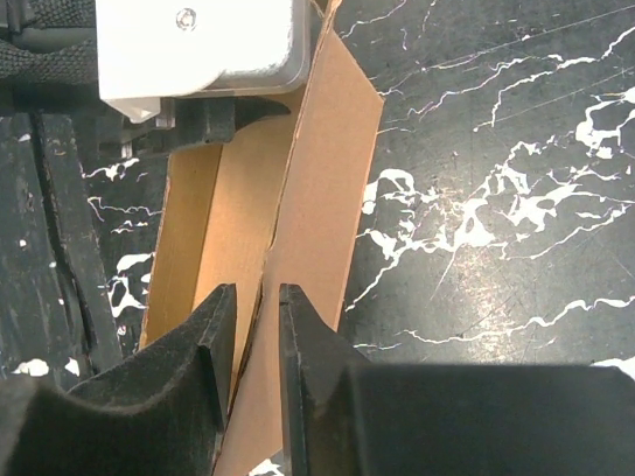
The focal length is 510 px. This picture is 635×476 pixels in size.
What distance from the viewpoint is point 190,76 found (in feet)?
0.369

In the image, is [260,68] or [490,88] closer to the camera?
[260,68]

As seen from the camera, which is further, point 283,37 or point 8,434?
point 283,37

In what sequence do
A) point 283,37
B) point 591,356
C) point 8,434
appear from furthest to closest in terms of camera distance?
point 591,356 > point 283,37 > point 8,434

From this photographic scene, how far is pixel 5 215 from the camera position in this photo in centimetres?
35.6

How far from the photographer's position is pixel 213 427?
0.093m

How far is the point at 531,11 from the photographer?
0.299 metres

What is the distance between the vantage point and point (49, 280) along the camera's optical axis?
1.149 ft

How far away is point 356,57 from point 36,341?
0.971 feet

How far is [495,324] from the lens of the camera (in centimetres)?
30.0

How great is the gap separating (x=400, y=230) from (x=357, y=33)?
0.125 metres

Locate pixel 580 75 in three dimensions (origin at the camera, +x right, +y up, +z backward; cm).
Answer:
(14.8, 9.2, -29.5)

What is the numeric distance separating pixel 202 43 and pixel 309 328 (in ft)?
0.220

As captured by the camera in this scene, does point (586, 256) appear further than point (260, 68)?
Yes

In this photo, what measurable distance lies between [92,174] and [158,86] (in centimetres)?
25.9

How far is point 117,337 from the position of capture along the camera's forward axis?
1.117 ft

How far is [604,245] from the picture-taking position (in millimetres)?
292

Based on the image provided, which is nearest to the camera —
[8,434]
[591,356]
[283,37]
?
[8,434]

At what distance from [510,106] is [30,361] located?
1.191 feet

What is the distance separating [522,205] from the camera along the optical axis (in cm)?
29.9

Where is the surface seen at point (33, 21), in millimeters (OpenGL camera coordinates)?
(-89, 68, -151)

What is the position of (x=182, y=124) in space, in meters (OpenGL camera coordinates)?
(-0.047, 0.039, -0.171)

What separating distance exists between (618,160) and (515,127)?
5.7 centimetres
